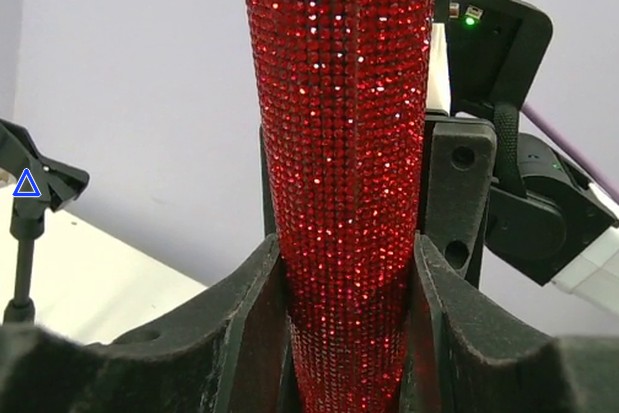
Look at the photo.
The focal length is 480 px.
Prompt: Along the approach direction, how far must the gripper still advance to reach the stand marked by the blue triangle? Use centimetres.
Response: About 15.5 cm, forward only.

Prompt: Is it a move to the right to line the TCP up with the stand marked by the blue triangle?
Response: no

